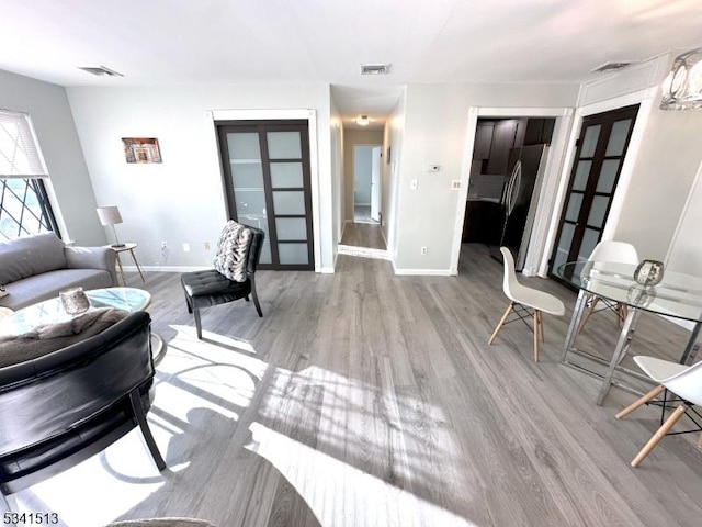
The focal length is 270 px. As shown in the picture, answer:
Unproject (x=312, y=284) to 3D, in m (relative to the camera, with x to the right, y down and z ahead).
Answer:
(-0.52, 0.28, 3.62)

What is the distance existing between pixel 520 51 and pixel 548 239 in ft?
8.00

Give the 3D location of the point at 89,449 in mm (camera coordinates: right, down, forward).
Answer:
(-1052, 748, 1096)

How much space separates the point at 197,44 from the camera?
226 centimetres

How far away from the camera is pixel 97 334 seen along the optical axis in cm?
104

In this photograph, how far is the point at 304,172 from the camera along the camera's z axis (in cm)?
370

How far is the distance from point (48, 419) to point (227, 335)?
156cm

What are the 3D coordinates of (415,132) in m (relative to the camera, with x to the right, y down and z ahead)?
(0.81, -1.64, 3.42)

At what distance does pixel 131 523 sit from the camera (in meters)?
0.67

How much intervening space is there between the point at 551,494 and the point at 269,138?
4.10m

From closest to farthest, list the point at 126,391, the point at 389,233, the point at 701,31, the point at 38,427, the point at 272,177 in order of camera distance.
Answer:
the point at 38,427
the point at 126,391
the point at 701,31
the point at 272,177
the point at 389,233

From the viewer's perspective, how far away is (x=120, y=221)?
3354 millimetres

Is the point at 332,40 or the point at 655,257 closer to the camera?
the point at 332,40

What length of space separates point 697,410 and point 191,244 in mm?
5161

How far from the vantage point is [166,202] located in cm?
376

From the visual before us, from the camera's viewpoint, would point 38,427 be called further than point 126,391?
No

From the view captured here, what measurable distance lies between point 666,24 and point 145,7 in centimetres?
352

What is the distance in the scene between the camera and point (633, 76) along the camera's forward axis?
264 cm

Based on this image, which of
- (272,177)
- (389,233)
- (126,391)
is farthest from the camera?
(389,233)

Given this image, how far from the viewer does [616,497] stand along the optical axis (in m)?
1.24

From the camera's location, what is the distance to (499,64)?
267 cm

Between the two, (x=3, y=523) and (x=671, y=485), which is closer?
(x=3, y=523)

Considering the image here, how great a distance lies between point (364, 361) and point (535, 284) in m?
2.84
